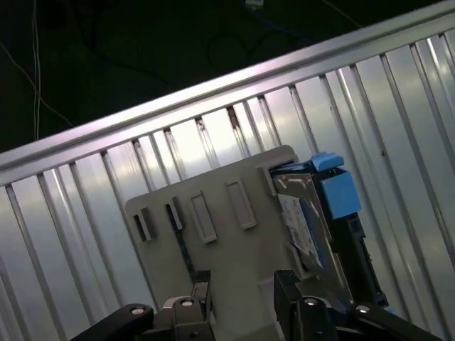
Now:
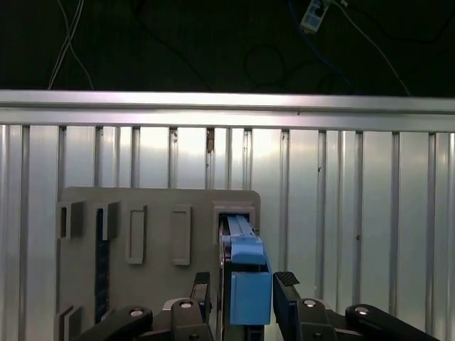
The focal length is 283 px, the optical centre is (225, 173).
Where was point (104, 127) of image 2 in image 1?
[139, 139]
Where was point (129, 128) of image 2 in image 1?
[161, 132]
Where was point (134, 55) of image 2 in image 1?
[104, 87]
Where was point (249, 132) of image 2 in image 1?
[262, 99]
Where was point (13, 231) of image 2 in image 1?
[94, 256]
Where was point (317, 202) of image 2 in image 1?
[339, 136]
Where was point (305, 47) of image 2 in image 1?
[258, 23]
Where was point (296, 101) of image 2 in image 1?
[290, 58]
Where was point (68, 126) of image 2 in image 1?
[108, 149]
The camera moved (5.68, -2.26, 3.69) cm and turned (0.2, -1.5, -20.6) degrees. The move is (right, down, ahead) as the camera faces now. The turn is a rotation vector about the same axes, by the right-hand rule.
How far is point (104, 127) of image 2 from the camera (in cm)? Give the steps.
Match in image 1: (139, 139)
Lens distortion: small
With the camera's turn undone = (139, 139) rotated by (-0.2, 1.5, 20.6) degrees = (164, 114)
Parallax in x = 164 - 104 = 60 px
Pixels from centre = 164 - 225 = -61 px
Depth = (focal length * move right - pixels from centre * move ahead) / parallax = (283 * 5.68 - (-61) * 3.69) / 60 = (1607.44 - (-225.09)) / 60 = 1832.53 / 60 = 30.5 cm
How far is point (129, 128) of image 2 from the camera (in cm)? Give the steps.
Match in image 1: (161, 132)
Lens distortion: small
With the camera's turn undone = (161, 132) rotated by (-0.2, 1.5, 20.6) degrees = (187, 115)
Parallax in x = 187 - 129 = 58 px
Pixels from centre = 187 - 225 = -38 px
Depth = (focal length * move right - pixels from centre * move ahead) / parallax = (283 * 5.68 - (-38) * 3.69) / 58 = (1607.44 - (-140.22)) / 58 = 1747.66 / 58 = 30.1 cm
